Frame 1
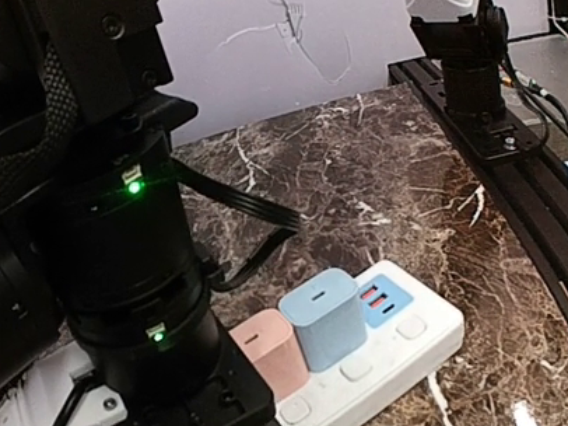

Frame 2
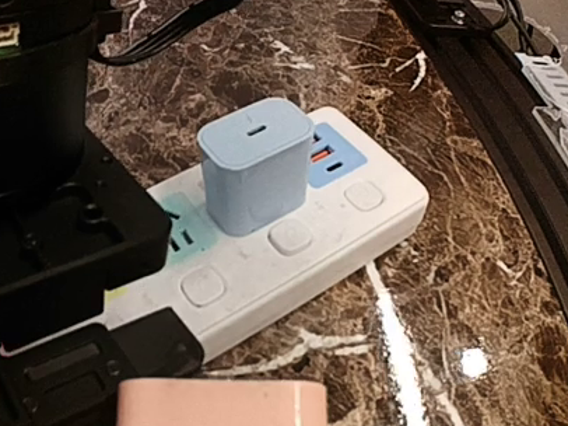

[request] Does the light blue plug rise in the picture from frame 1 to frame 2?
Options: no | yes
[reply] yes
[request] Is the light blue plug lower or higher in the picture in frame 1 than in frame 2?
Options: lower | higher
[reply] lower
